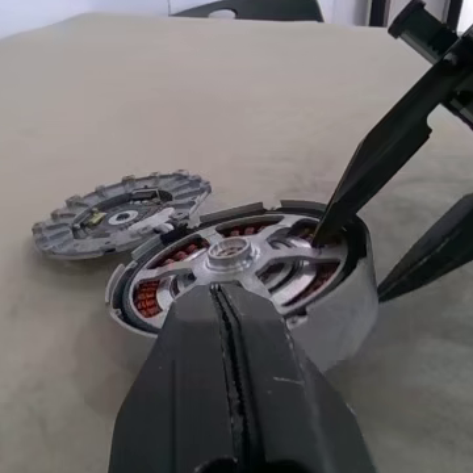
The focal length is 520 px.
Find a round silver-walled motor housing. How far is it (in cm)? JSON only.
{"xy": [254, 247], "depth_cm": 17.8}
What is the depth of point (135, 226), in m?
0.234
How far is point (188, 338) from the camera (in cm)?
7.5
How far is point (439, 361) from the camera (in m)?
0.166
